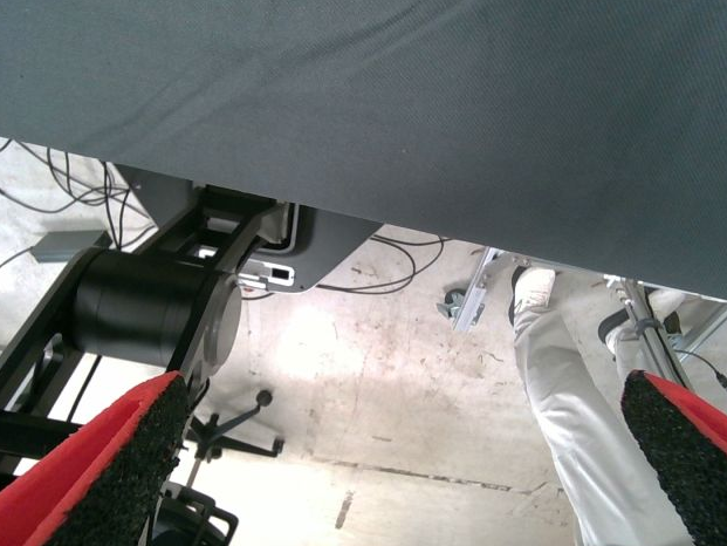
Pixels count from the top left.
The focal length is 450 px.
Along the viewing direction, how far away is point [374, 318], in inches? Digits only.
56.9

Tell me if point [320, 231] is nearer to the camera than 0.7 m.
nope

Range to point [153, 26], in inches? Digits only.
6.3

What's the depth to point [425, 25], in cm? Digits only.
15.3

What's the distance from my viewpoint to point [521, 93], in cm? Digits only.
16.4

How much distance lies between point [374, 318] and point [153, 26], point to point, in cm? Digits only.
131.0

